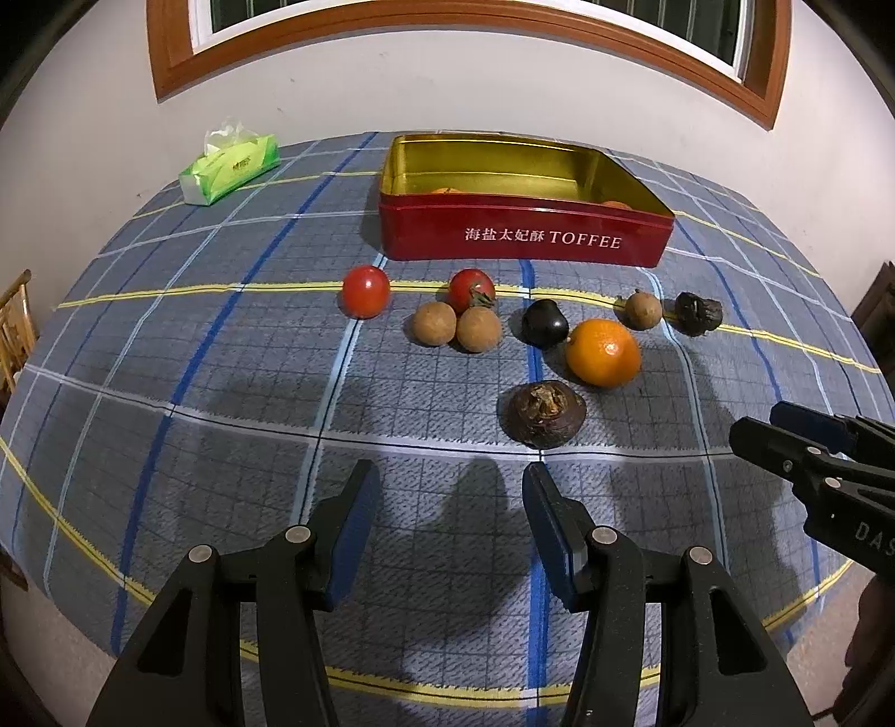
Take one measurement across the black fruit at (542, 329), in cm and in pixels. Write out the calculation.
Actual size ≈ 2.6 cm
Opposite edges: (527, 307), (554, 347)
Apparent size = √((554 - 527)² + (347 - 307)²) = 48 px
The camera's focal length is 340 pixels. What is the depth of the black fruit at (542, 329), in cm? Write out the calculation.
Depth = focal length × actual size / apparent size = 340 × 2.6 / 48 = 18.4 cm
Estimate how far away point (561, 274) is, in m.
0.223
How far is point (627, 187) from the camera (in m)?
0.272
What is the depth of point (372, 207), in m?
0.289
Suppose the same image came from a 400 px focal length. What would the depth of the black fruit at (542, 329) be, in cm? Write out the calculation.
Depth = focal length × actual size / apparent size = 400 × 2.6 / 48 = 21.7 cm
